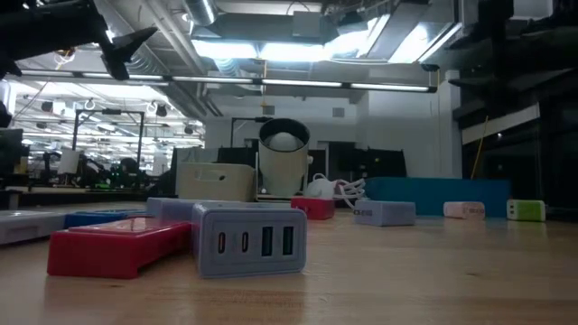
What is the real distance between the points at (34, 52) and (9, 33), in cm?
3.3
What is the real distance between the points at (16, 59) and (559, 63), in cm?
73.1
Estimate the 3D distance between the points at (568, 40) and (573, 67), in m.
0.038
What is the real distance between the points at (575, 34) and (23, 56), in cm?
72.4
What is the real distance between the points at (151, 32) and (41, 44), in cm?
15.4
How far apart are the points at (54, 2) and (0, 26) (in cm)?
8.5
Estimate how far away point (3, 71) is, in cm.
40.5
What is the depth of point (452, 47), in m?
0.515
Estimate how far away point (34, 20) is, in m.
0.384
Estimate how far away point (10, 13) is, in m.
0.377
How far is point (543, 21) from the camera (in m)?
0.451
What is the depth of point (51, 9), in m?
0.396
